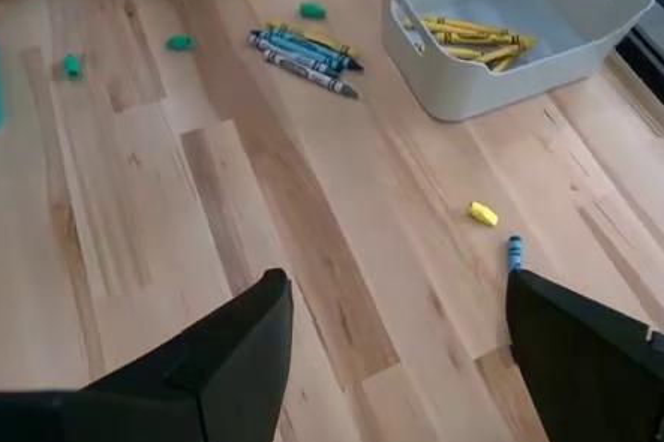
(1) how much left or right till im lined up with the yellow stub located at x=480, y=213
Solution: Right 79 millimetres
(2) What is the separation between the fingertips and the blue crayon located at x=513, y=238?
Solution: Around 274 millimetres
(3) What's the range from the camera to the yellow stub located at x=480, y=213?
Solution: Around 367 millimetres
